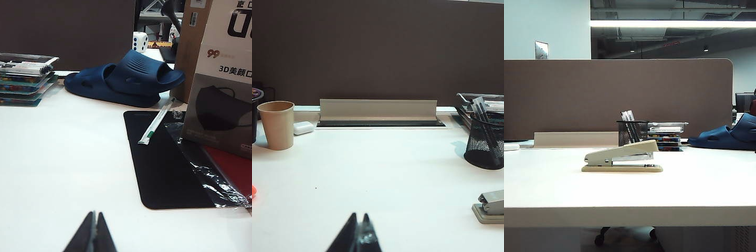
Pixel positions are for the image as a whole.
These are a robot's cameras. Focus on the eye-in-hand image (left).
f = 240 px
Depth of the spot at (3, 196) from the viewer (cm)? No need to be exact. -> About 31 cm.
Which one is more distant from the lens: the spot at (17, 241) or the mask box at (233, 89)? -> The mask box at (233, 89) is further away.
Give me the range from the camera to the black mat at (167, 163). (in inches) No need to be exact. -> Roughly 15 in.
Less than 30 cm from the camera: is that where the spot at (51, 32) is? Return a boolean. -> false
